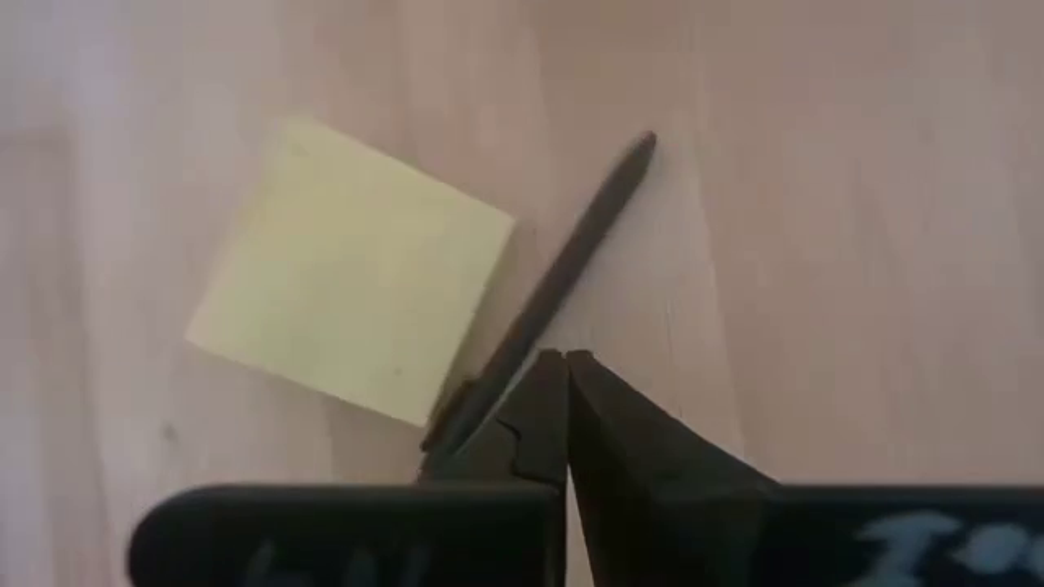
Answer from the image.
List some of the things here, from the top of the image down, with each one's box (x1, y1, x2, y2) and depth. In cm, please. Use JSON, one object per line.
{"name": "yellow sticky note pad", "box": [188, 119, 512, 426], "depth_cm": 16.4}
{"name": "black pen", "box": [422, 132, 657, 470], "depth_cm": 17.8}

